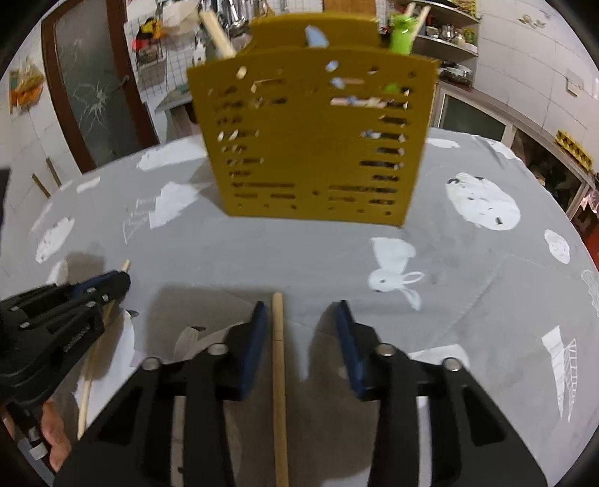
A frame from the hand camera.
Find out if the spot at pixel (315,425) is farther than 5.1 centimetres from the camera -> yes
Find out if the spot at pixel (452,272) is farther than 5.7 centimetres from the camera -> yes
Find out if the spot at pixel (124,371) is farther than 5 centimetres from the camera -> yes
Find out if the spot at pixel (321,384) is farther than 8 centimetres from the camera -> yes
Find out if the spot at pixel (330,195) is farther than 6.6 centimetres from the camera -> yes
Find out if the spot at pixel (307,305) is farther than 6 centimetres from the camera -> yes
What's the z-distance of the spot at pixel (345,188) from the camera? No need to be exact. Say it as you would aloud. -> sixteen centimetres
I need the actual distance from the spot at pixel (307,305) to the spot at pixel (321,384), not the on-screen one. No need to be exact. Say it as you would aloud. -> five centimetres
